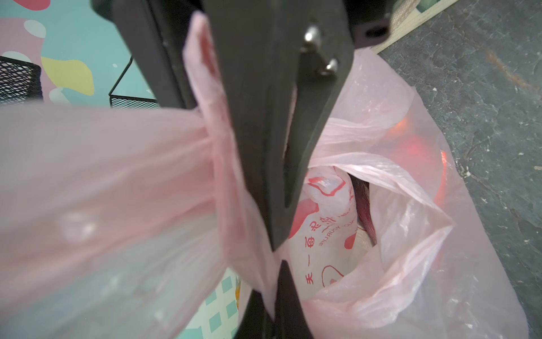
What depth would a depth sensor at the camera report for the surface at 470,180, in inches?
9 inches

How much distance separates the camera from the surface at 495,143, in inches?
9 inches

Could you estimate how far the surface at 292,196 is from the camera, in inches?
3 inches

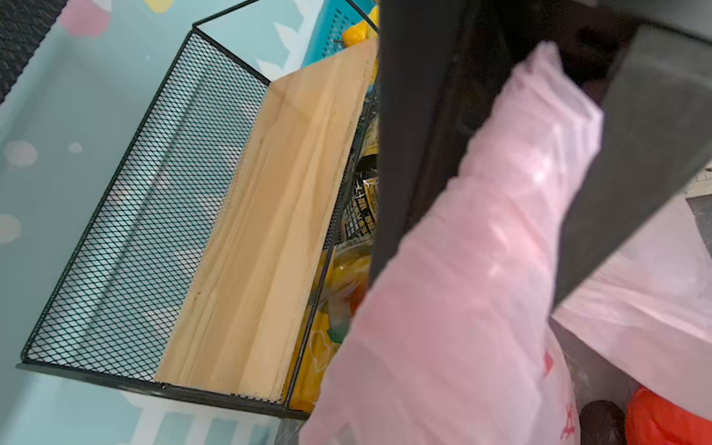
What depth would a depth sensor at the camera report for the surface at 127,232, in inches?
19 inches

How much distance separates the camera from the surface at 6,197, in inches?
17 inches

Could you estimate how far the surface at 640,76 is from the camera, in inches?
2 inches

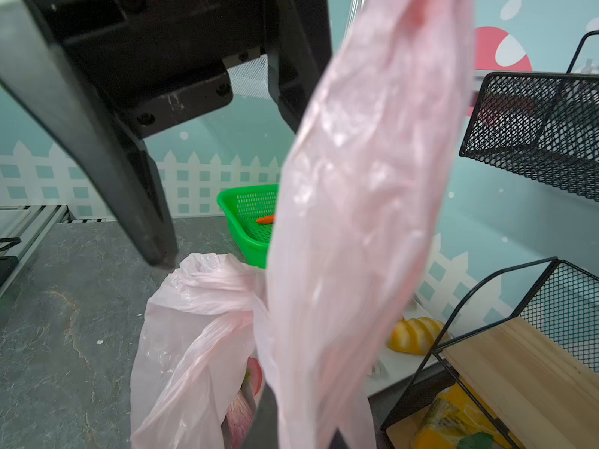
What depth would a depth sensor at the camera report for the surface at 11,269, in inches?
17 inches

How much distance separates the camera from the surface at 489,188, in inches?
17 inches

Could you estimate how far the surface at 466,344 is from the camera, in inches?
11 inches

